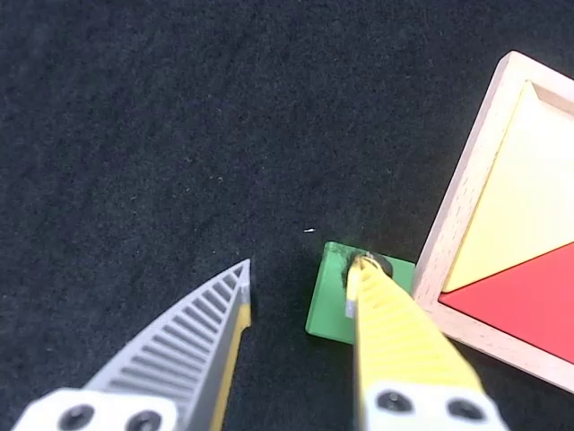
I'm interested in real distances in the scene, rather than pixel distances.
The vector from the point at (545, 393) to the point at (357, 34) has a length of 168 mm.
The point at (569, 246) appears at a camera distance of 169 mm.
The distance from the camera to the point at (357, 34) comes out to 176 mm.
Of the point at (17, 412) and the point at (398, 365), nearest the camera position is the point at (398, 365).
Looking through the camera, the point at (545, 393) is about 165 mm away.
Taking depth into account, the point at (398, 365) and the point at (569, 246) are 125 mm apart.
